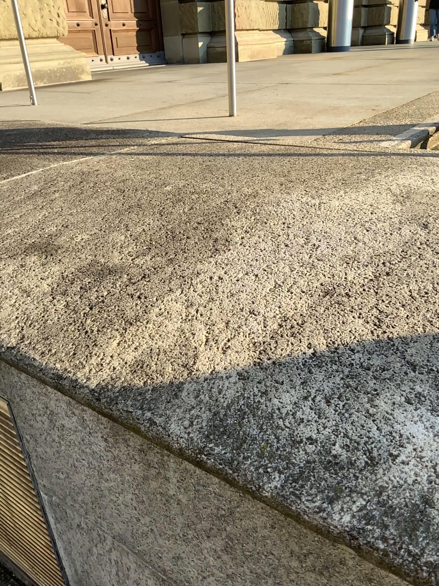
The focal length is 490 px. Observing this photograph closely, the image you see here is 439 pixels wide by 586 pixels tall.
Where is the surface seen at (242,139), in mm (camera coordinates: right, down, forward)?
(90, -552, 1830)

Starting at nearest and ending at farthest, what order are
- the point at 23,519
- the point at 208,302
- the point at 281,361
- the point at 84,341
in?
1. the point at 281,361
2. the point at 84,341
3. the point at 208,302
4. the point at 23,519

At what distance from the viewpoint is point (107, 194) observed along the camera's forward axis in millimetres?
1253

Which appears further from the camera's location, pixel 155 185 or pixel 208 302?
pixel 155 185

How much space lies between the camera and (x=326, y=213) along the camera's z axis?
1.04m

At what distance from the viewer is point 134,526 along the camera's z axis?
37.2 inches

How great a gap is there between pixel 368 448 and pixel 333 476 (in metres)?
0.05

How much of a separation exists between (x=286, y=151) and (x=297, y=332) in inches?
42.9

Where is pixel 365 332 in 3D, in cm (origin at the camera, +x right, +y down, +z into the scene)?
(19, 6, 64)

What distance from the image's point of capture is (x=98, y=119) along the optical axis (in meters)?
2.58

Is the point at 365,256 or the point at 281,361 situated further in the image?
the point at 365,256

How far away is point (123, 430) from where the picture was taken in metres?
0.81

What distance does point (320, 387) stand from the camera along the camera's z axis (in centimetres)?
56

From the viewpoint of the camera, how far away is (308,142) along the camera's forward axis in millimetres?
1742

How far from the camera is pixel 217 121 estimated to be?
238 cm

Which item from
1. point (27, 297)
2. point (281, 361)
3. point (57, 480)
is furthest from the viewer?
point (57, 480)

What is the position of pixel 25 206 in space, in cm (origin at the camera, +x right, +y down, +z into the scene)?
(-48, -20, 121)

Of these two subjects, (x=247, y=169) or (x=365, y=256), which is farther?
(x=247, y=169)

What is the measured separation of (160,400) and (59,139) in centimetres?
172

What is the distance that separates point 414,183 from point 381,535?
1.00 m

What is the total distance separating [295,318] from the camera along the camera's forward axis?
0.68 meters

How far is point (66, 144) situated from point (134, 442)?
4.71 feet

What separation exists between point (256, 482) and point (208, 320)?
280 millimetres
